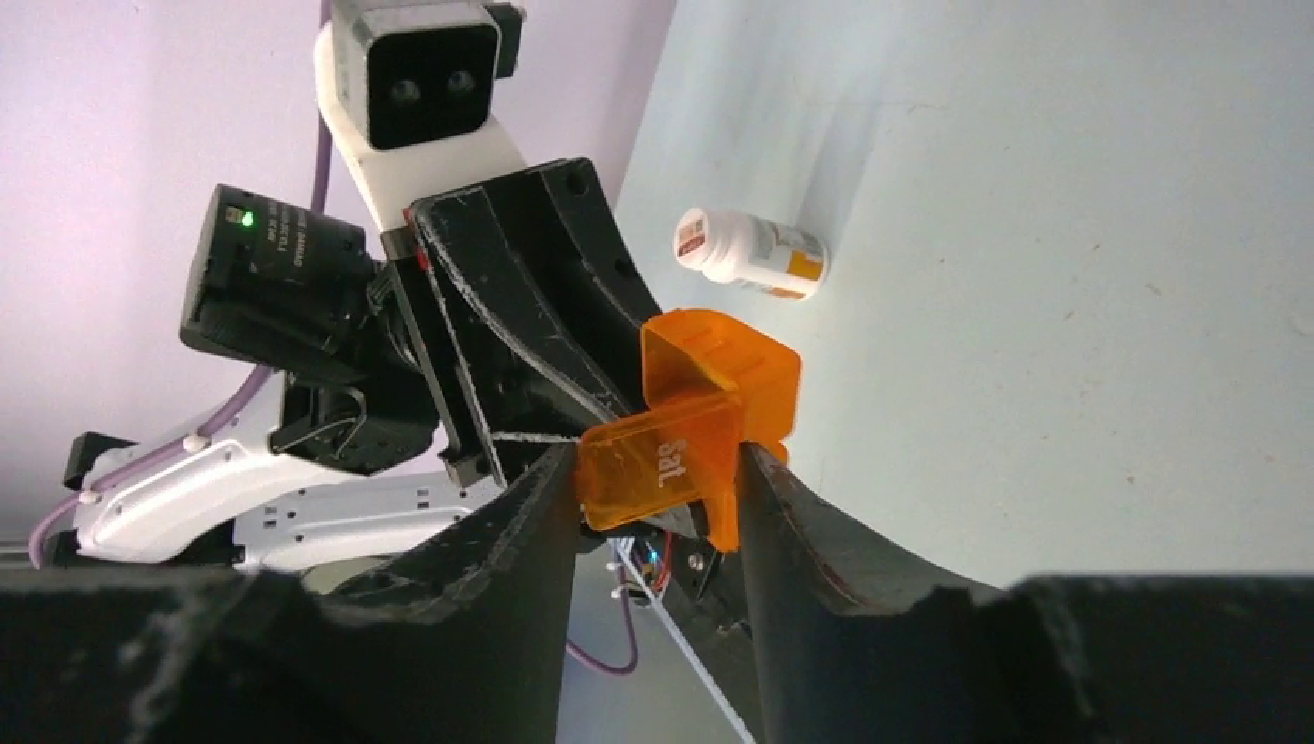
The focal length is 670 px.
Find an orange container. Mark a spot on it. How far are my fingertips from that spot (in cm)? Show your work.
Where the fingertips would meet: pixel (660, 451), depth ≈ 14.9 cm
Orange container: pixel (659, 458), depth ≈ 15.8 cm
Ahead = object depth − fingertip depth = 15.8 − 14.9 = 0.9 cm
Right of the fingertips ≈ 0.0 cm
Down from the fingertips ≈ 0.3 cm
Total distance = √(ahead² + right² + down²) = √(0.9² + 0.0² + 0.3²) = 0.9 cm
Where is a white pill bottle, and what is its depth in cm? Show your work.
Position in the image: (750, 251)
Opposite edges: (743, 285), (760, 217)
Size in the image = √((760 − 743)² + (285 − 217)²) = 70 px
Real size ≈ 4.6 cm
Depth = focal length × real size / size in the image = 670 × 4.6 / 70 = 44.0 cm
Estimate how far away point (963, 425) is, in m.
0.376
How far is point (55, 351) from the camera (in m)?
0.613
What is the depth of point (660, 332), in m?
0.165
